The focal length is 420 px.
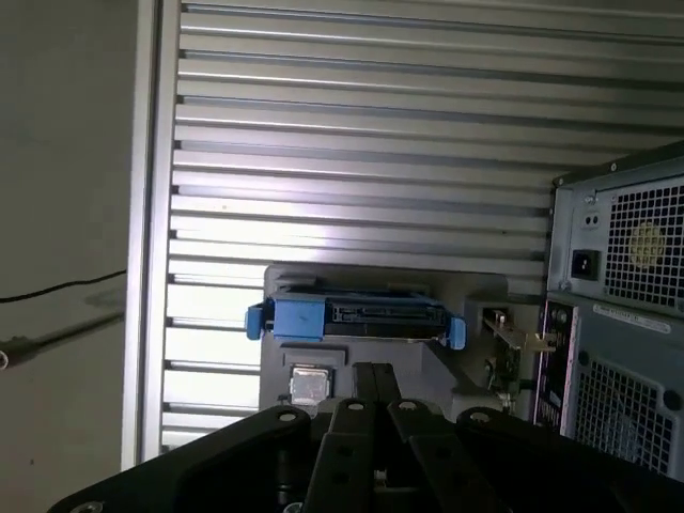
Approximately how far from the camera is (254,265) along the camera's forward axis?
1.237 ft

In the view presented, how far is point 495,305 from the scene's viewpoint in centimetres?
33.9

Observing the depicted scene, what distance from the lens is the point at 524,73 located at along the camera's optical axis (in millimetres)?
370

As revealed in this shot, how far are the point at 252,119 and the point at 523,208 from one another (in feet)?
0.830

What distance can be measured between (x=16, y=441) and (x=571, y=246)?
4.857 feet

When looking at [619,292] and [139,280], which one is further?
[139,280]

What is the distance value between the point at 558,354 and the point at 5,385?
1.413m

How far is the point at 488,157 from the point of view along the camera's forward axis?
1.227 feet

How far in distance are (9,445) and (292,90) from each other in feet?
4.535

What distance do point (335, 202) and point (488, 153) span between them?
14.4cm

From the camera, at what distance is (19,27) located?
1145 millimetres

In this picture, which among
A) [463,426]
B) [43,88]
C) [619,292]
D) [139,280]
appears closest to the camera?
[463,426]

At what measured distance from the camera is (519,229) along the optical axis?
37.8 cm

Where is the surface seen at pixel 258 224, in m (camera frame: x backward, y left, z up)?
(-0.375, 0.075, 0.032)

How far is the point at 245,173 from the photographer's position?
37.3 centimetres

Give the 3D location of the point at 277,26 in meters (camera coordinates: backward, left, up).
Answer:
(-0.365, 0.057, 0.205)

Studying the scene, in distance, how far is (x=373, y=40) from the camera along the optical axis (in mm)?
367

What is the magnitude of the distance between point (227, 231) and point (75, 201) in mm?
1024

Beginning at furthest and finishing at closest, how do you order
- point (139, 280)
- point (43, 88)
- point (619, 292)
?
point (43, 88) > point (139, 280) > point (619, 292)

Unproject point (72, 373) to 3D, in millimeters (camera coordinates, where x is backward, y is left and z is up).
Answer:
(-1168, 756, -313)

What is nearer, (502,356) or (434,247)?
(502,356)

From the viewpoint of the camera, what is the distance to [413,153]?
373 millimetres

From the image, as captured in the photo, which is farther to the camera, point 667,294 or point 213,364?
point 213,364
